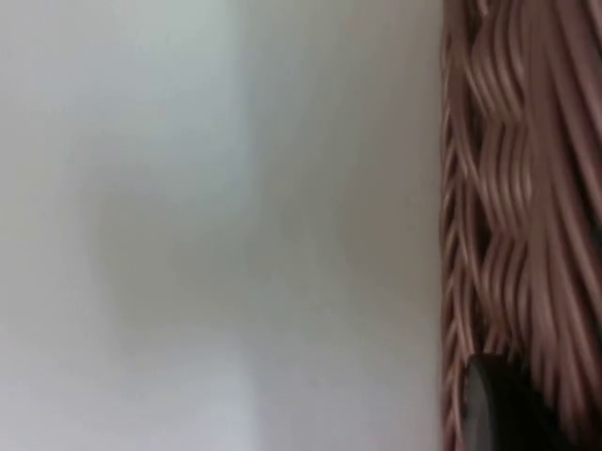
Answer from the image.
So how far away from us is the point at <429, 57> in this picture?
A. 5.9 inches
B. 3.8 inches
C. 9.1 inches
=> A
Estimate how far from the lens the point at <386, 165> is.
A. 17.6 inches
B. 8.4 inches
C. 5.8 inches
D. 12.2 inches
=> C
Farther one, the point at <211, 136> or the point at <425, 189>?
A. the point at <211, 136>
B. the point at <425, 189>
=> B
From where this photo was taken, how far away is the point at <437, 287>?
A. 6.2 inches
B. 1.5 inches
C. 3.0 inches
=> A
